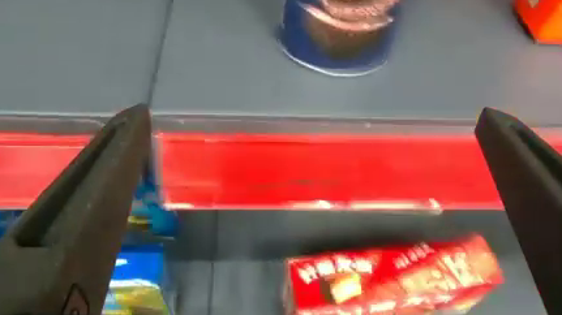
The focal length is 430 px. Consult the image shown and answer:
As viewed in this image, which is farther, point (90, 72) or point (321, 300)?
point (321, 300)

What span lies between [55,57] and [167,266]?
0.946ft

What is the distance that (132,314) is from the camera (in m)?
0.475

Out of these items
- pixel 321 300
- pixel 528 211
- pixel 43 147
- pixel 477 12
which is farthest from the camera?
pixel 321 300

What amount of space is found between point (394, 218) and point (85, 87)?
46.7cm

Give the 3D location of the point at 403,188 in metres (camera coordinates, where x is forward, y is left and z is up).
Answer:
(0.219, -0.063, -0.016)

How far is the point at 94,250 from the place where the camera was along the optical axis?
0.285ft

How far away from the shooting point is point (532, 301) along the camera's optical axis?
536 mm

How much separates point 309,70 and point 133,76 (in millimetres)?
91

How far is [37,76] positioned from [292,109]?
0.422ft

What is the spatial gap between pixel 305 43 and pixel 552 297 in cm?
15.6

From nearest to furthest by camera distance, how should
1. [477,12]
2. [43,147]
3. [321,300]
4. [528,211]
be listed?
[528,211] < [43,147] < [477,12] < [321,300]

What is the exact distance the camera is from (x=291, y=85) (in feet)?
0.713

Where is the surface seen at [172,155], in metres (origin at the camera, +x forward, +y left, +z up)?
(0.199, 0.050, 0.001)

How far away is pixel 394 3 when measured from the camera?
0.640 feet

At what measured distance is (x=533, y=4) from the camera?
244mm

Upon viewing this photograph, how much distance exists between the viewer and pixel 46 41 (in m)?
0.225

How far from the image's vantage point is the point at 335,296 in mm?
447

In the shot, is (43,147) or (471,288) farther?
(471,288)

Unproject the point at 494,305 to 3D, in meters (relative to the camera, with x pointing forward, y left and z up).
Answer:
(0.529, -0.262, -0.181)

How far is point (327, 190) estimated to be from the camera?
0.711 ft

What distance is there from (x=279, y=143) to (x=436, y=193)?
0.286ft

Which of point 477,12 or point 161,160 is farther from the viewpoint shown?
point 477,12
